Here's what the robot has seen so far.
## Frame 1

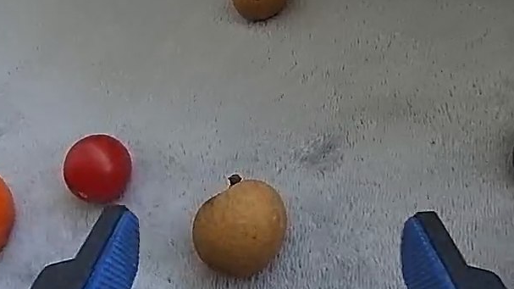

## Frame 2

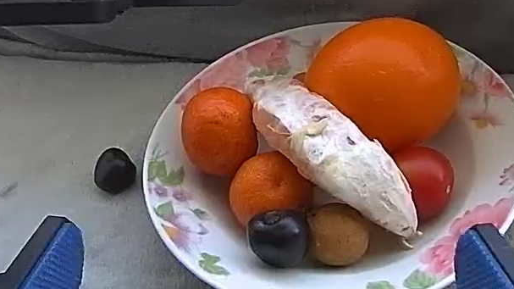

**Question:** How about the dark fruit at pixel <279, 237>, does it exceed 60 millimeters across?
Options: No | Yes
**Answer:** No

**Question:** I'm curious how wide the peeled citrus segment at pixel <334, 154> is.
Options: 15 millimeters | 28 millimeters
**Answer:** 28 millimeters

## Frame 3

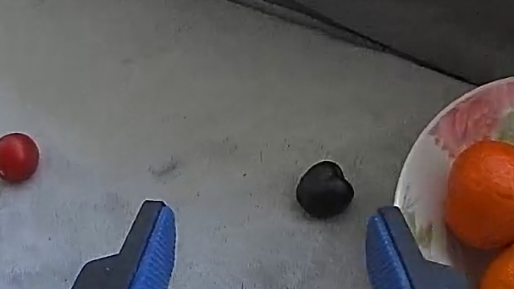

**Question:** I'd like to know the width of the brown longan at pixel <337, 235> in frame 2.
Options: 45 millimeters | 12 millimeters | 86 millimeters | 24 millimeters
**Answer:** 24 millimeters

